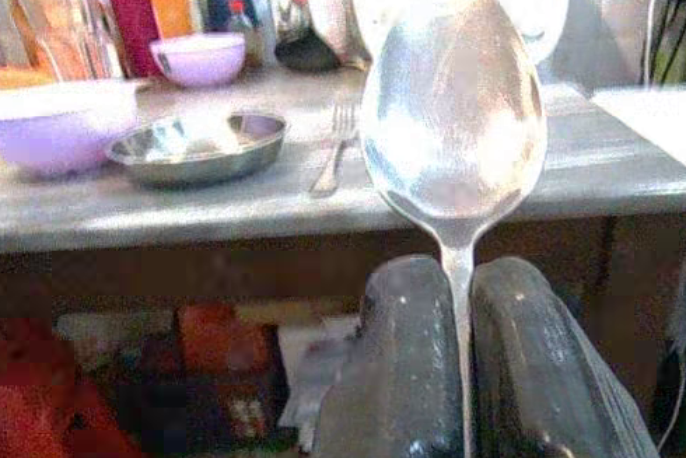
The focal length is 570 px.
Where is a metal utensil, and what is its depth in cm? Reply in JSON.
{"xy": [156, 167], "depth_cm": 43.3}
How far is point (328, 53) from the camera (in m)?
0.881
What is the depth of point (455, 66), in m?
0.119
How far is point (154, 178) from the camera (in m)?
0.445
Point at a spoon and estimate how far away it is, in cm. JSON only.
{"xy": [452, 112], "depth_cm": 11.8}
